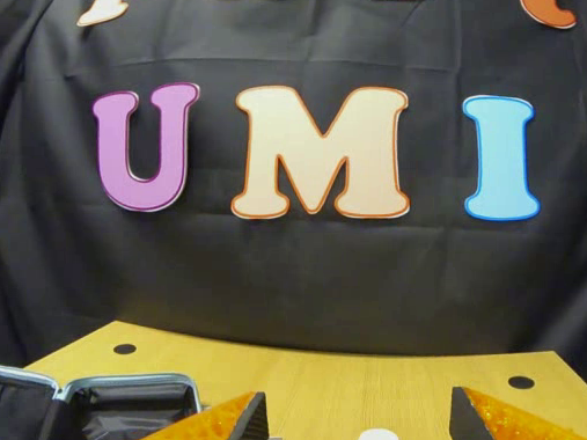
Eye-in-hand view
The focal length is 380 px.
Give the depth of the spot at x=372, y=109 relative to the camera.
Answer:
76.3 centimeters
Which of these two is further from the camera: the spot at x=58, y=190, the spot at x=288, y=372?
Answer:
the spot at x=58, y=190
The spot at x=234, y=126 — depth?
Answer:
77.9 centimeters
Estimate the camera's range to the spot at x=233, y=297.
Answer:
80.6 centimeters
